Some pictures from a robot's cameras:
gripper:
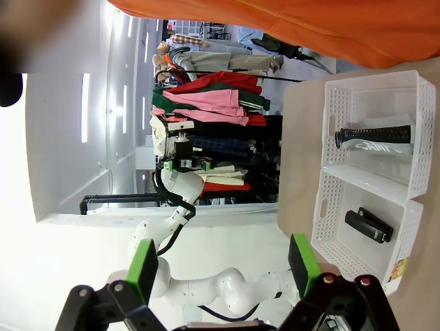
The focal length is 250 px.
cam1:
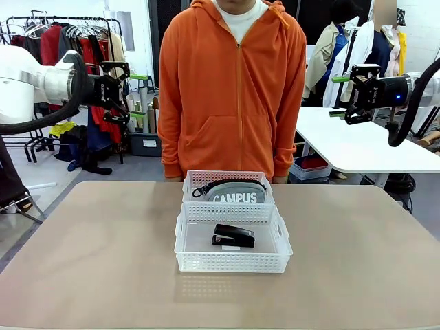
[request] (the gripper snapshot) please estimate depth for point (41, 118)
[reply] 1946 mm
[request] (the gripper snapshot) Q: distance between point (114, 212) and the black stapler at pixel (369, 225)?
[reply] 2191 mm
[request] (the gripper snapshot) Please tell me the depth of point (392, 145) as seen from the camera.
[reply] 361 mm
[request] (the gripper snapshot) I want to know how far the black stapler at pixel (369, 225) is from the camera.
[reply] 460 mm
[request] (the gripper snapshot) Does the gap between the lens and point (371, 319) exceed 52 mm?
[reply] yes
